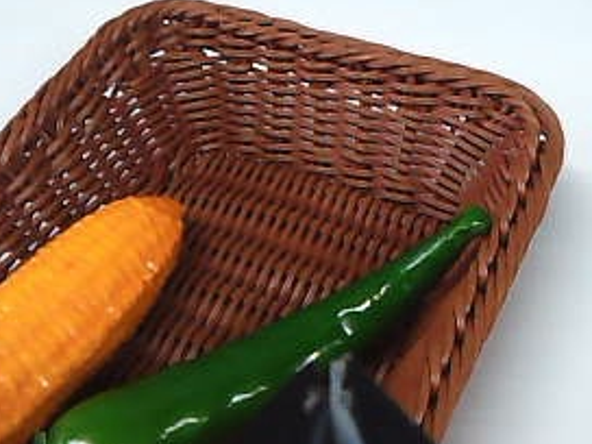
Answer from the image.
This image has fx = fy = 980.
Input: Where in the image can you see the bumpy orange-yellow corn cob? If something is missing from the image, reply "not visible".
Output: (22, 334)
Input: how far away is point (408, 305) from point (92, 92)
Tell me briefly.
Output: The estimated distance from point (408, 305) to point (92, 92) is 15.7 centimetres.
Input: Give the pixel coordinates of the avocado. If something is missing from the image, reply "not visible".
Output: not visible
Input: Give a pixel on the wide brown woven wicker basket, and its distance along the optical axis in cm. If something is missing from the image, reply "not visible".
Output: (268, 144), 42.2 centimetres
